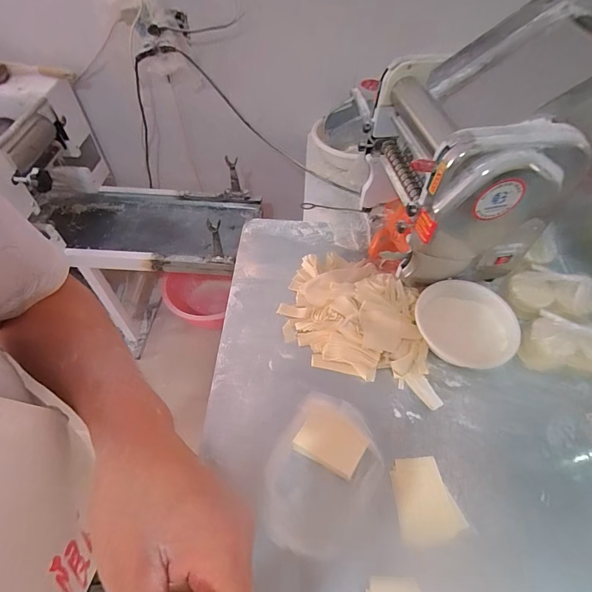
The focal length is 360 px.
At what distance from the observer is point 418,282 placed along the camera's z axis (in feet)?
2.60

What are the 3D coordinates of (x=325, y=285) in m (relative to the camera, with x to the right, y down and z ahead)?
(0.065, -0.024, 0.801)

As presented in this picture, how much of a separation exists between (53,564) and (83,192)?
1.38 meters

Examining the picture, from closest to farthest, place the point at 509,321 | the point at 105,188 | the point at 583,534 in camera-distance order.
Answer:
1. the point at 583,534
2. the point at 509,321
3. the point at 105,188

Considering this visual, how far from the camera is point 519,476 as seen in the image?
2.002 ft

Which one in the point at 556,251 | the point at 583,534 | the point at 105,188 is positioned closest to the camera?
the point at 583,534

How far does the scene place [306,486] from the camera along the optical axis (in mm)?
588

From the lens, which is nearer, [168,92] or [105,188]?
[168,92]

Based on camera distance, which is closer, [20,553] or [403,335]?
[20,553]

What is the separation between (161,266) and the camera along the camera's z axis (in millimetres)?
1190

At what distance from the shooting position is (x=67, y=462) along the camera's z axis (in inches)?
10.53

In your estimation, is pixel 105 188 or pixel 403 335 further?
pixel 105 188

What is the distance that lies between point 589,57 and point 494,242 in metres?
0.38

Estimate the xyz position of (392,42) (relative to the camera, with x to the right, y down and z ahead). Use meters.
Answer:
(0.199, -0.519, 0.741)

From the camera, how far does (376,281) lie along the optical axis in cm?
78.5

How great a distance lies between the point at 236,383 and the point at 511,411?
1.697 feet

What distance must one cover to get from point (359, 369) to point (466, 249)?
1.053ft

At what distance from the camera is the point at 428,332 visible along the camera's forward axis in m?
0.73

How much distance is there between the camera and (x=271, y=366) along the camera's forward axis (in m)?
0.71

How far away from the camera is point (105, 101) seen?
1.15 meters

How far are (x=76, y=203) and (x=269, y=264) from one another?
3.121ft

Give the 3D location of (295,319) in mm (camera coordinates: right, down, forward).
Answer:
(-1, 50, 771)

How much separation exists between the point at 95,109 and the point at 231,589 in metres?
1.40
